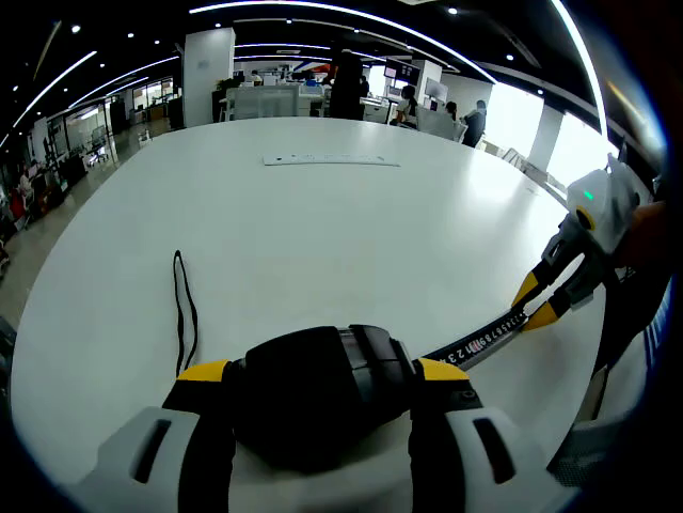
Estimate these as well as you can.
<question>How much more remote from the camera is point (340, 245) than the tape measure case at (312, 404)?</question>
<answer>around 6.9in</answer>
<question>Please tell me whether point (396, 84) or point (499, 196) is farther from the camera.</question>
<answer>point (396, 84)</answer>
<question>Length of the straight line joining point (242, 254) and point (418, 370)?</question>
<answer>around 7.4in</answer>
